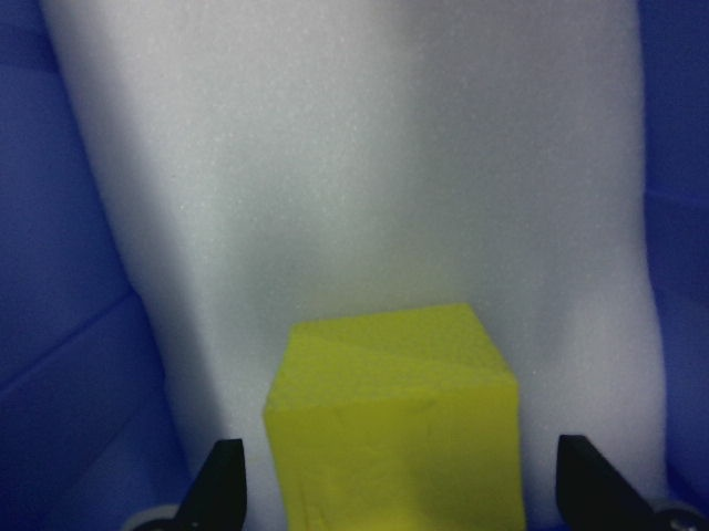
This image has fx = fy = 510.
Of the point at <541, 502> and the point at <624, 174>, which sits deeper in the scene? The point at <541, 502>
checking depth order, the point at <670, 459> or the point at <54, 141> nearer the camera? The point at <54, 141>
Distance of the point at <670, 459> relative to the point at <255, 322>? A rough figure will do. 155 millimeters
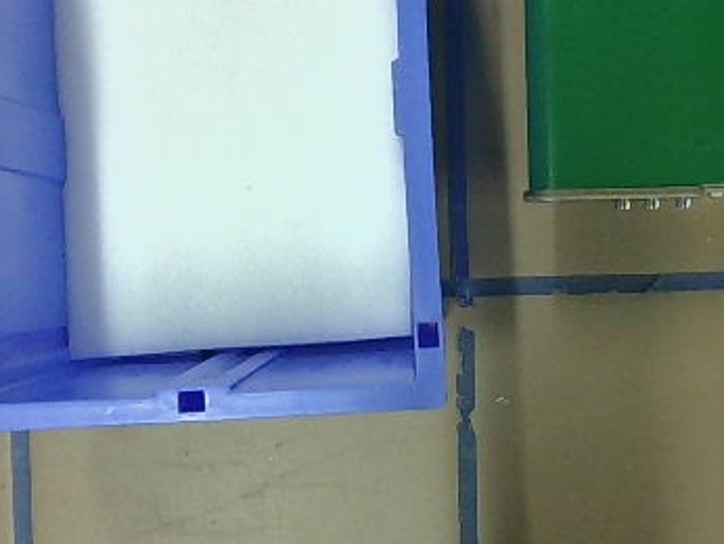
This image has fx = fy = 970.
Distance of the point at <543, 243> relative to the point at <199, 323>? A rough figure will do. 185 millimeters
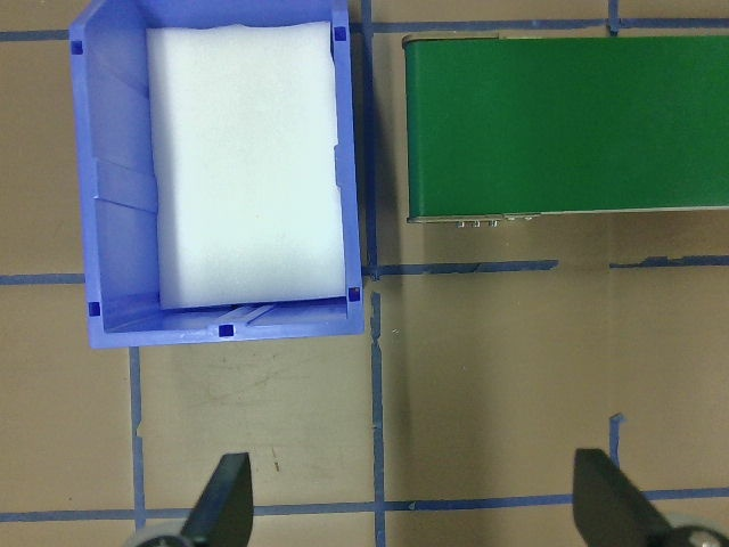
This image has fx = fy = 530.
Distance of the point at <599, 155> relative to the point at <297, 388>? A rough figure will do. 355 millimeters
